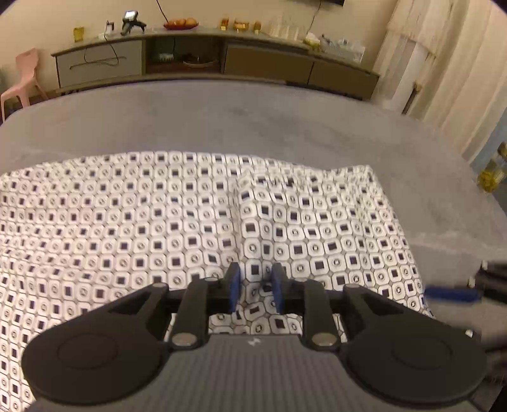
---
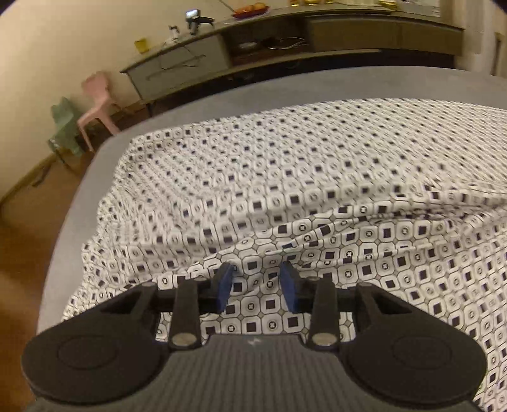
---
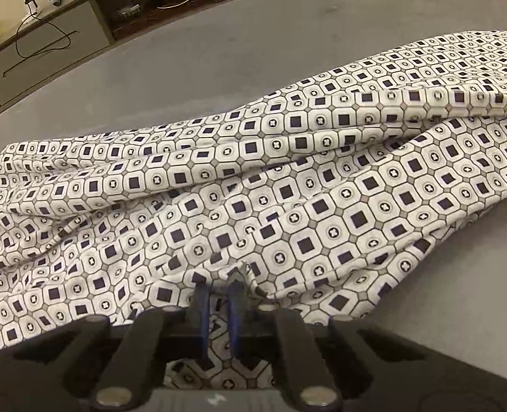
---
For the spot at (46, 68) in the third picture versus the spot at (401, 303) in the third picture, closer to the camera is the spot at (401, 303) in the third picture.
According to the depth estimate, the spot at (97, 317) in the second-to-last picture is 6.2 cm from the camera.
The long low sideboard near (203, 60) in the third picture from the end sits 129.8 cm from the camera.
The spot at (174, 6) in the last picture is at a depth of 138.9 cm.
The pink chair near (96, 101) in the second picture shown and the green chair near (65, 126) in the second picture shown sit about 35.5 cm from each other.
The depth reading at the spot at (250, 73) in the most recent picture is 34.7 cm.
